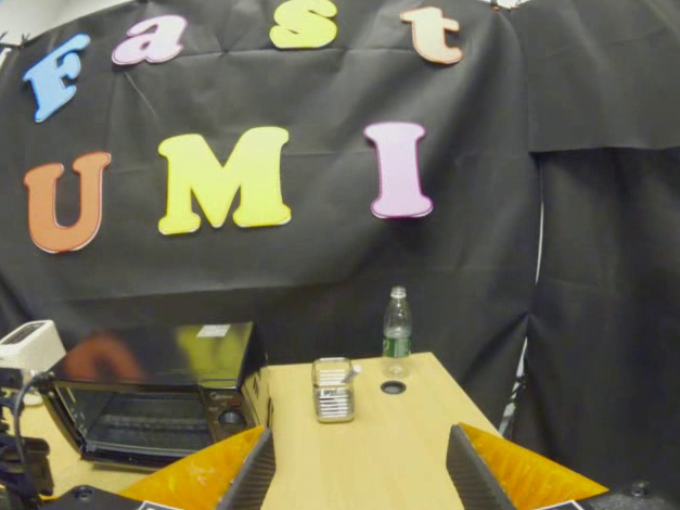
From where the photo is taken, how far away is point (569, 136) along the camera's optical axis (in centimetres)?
81.3

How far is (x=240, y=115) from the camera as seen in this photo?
84.3 cm

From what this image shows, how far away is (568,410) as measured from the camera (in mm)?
805

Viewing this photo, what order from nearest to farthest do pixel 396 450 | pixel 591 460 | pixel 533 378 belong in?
pixel 396 450, pixel 591 460, pixel 533 378

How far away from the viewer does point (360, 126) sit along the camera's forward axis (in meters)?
0.90

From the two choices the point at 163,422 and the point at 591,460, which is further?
the point at 591,460

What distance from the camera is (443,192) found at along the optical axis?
954mm

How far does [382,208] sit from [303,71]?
20.27 inches

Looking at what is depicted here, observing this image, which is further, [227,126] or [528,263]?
[528,263]

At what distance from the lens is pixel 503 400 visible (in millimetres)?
1073

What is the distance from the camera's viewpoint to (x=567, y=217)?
2.875 feet

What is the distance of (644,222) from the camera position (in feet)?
1.96

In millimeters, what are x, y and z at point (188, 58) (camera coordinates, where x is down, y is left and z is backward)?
(-670, 440, -779)

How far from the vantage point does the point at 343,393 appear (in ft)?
1.89

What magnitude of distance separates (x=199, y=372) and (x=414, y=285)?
26.97 inches

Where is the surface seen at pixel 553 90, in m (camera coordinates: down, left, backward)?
(-0.638, -0.668, -0.842)

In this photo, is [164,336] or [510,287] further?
[510,287]

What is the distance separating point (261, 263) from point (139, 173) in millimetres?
446

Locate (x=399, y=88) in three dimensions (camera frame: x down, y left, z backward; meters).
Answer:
(-0.569, -0.167, -0.913)

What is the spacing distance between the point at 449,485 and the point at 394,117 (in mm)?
979

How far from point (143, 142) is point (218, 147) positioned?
0.22 metres

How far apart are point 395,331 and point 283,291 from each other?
327 millimetres

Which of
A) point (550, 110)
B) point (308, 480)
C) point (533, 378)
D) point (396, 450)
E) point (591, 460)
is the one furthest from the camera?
point (533, 378)
